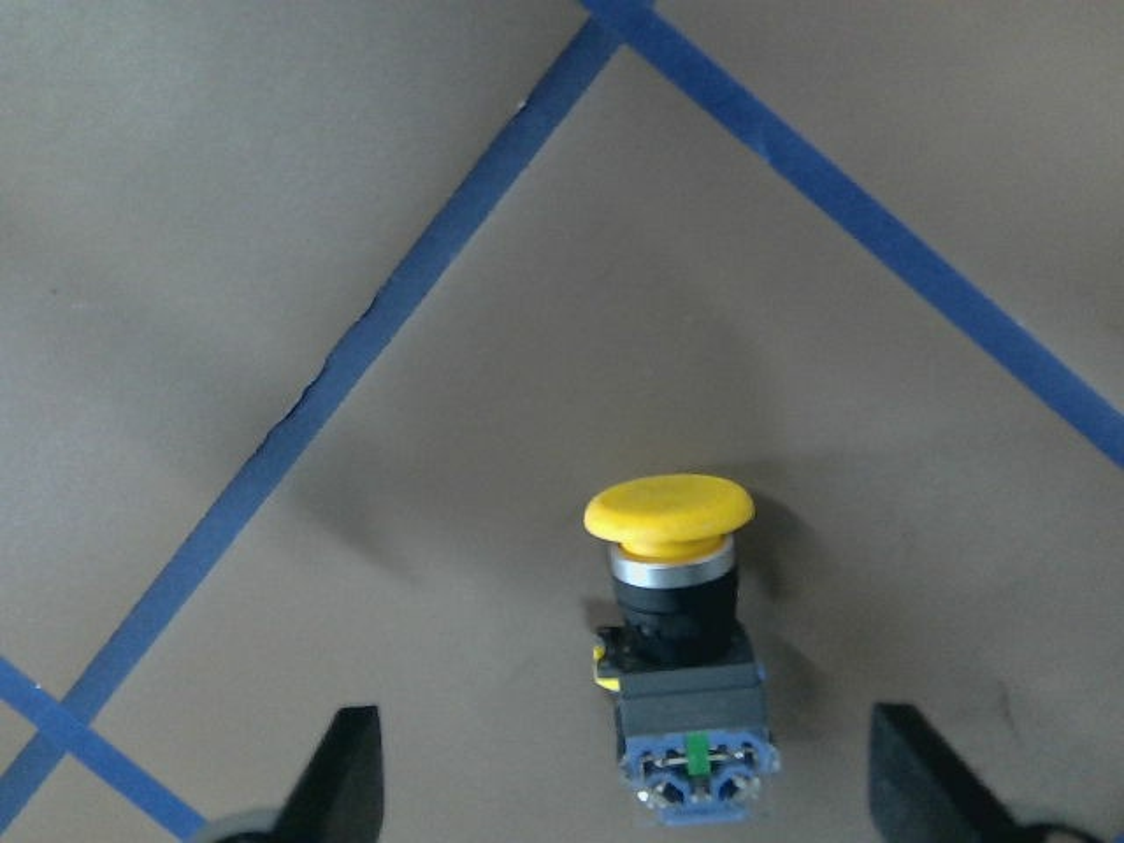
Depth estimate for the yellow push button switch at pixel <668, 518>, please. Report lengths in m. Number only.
0.173
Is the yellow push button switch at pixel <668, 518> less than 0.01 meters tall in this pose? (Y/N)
N
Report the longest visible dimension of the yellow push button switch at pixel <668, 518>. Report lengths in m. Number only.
0.036
